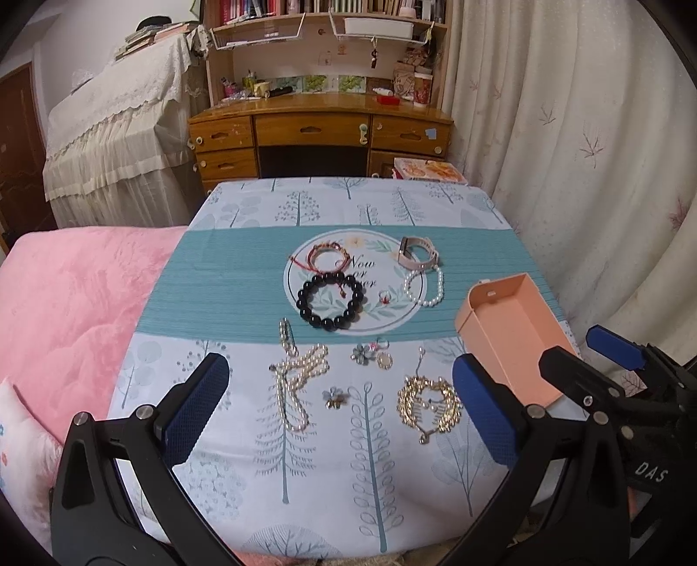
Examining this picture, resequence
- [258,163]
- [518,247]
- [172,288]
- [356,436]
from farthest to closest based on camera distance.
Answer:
1. [258,163]
2. [518,247]
3. [172,288]
4. [356,436]

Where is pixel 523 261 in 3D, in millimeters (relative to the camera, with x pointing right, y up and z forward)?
(343, 22, 421)

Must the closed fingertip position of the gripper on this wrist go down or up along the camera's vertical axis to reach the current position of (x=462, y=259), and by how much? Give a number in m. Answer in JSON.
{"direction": "up", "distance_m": 0.058}

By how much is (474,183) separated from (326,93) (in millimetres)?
966

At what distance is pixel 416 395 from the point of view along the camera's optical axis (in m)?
0.26

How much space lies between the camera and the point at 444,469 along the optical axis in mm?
202

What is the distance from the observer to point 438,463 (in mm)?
208

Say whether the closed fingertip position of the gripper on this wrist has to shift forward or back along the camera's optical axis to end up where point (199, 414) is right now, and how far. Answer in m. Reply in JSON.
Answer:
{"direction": "back", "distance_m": 0.053}

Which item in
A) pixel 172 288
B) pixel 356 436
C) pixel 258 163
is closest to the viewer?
pixel 356 436

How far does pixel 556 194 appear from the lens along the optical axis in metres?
0.41

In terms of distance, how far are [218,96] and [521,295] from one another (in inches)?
63.58

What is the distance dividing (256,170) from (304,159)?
23.6 centimetres

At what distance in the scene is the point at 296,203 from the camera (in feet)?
1.71

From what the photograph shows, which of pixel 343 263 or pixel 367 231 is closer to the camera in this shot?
pixel 343 263

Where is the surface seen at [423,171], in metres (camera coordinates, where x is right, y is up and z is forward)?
(0.298, 0.371, 0.894)

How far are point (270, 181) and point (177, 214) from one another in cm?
95.3

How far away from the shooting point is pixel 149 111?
885 mm

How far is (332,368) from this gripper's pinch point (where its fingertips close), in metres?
0.17

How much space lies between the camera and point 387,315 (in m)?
0.34

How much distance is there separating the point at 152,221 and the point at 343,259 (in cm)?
140.3

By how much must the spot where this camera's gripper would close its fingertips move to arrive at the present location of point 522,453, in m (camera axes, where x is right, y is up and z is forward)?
(0.051, -0.016, -0.081)

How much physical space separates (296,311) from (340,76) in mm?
1524

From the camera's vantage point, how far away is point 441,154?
105.2 centimetres

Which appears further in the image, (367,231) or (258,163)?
(258,163)

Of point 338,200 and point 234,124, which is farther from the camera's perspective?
point 234,124

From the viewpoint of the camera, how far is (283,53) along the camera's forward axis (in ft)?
3.78

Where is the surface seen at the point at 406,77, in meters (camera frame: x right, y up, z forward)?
(0.345, 1.043, 1.117)
